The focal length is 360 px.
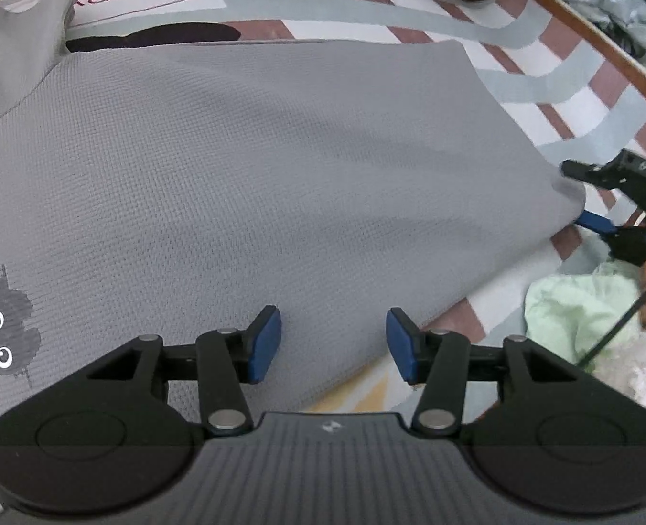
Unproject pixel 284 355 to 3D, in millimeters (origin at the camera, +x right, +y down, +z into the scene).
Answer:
(-18, 43, 160)

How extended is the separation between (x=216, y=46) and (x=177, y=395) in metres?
0.232

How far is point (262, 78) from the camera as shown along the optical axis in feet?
0.719

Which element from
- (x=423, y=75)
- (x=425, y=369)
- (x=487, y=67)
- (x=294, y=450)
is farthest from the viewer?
(x=487, y=67)

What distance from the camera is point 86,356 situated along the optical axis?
0.127 m

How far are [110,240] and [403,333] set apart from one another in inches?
5.34

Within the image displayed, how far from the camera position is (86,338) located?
0.129m

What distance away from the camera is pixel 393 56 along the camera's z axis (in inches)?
11.48

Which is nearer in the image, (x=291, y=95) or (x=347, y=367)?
(x=347, y=367)

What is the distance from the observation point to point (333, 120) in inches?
8.78

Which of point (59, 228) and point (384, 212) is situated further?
point (384, 212)

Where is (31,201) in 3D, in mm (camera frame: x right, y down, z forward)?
(-151, -28, 136)

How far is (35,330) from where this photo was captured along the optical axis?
11.9 centimetres

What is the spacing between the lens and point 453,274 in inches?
8.32

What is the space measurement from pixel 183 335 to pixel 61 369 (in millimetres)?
61

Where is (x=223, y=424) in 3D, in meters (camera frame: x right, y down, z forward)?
(-0.019, 0.031, 0.062)

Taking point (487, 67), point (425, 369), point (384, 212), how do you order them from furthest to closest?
point (487, 67) → point (384, 212) → point (425, 369)

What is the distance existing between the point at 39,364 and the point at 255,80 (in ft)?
0.690

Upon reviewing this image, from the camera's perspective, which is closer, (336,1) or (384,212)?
(384,212)

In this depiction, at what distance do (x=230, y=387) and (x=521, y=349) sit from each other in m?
0.080

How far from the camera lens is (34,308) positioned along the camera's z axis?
12.2cm

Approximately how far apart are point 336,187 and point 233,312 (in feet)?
0.307

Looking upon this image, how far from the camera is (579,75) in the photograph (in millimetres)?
431
